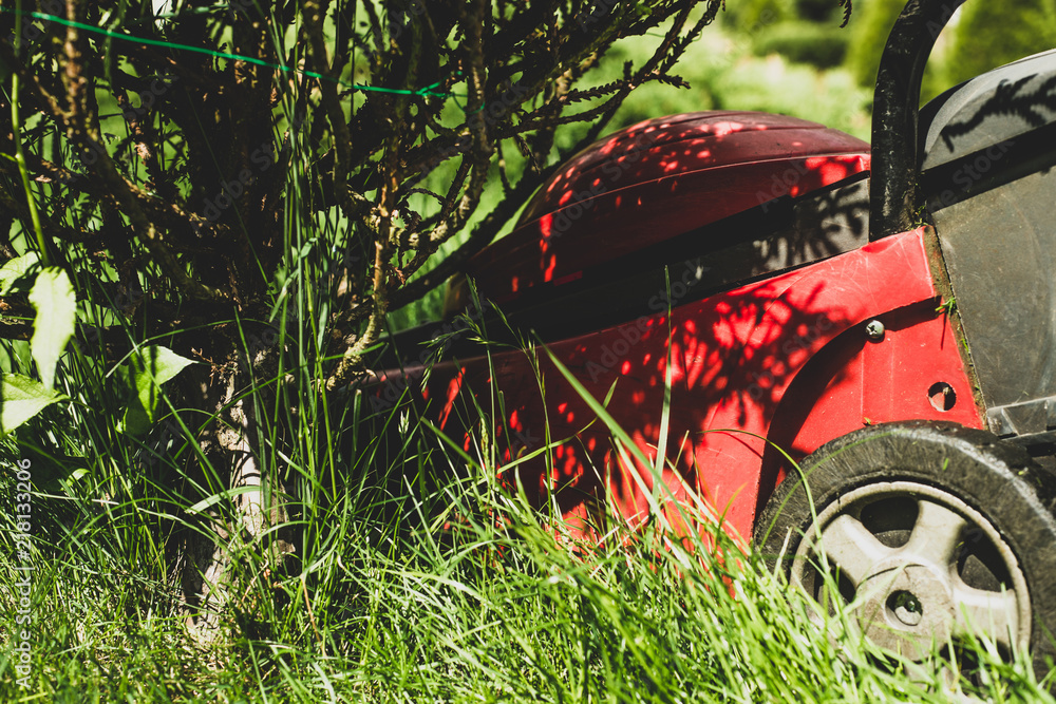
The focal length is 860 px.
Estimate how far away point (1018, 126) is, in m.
0.560
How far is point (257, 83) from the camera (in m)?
0.624
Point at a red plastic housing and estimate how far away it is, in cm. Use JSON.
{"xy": [713, 341], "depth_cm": 66.8}
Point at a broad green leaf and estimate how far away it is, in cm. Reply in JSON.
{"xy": [52, 320], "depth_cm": 49.7}
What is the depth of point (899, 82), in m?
0.602
